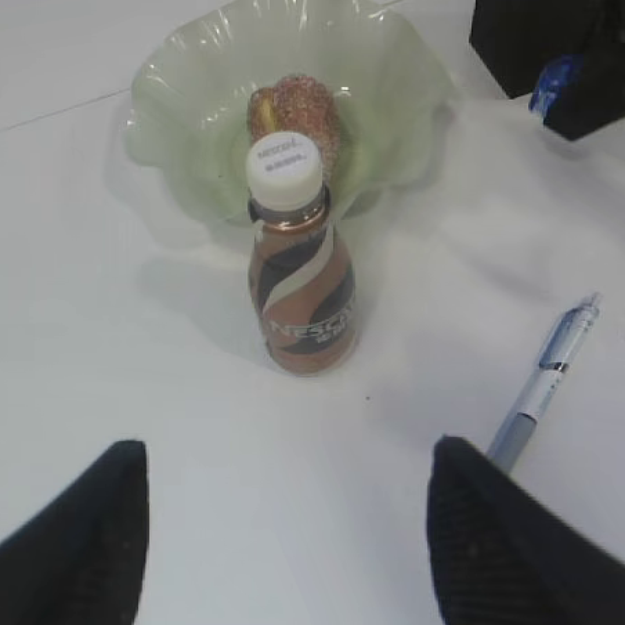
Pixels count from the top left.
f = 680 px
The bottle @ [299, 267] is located 20.4 centimeters from the end effector's fingertips.
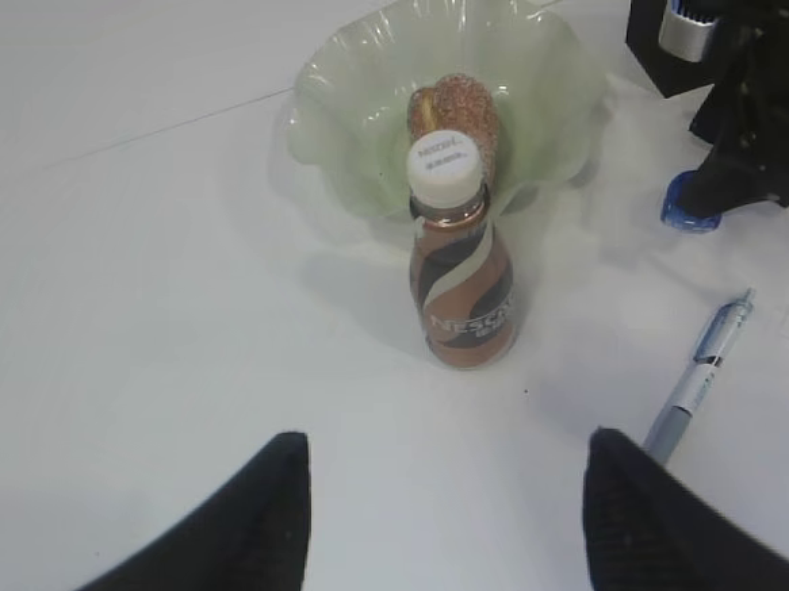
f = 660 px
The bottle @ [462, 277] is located 21.0 centimeters from the end effector's fingertips.
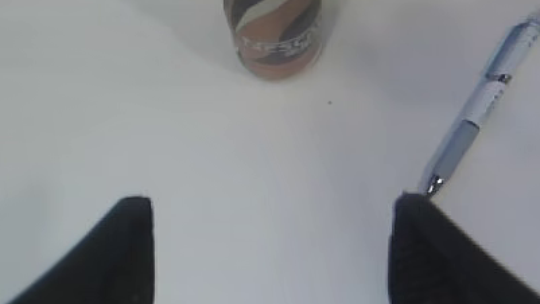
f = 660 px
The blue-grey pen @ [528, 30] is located 35.5 centimeters from the end effector's fingertips.
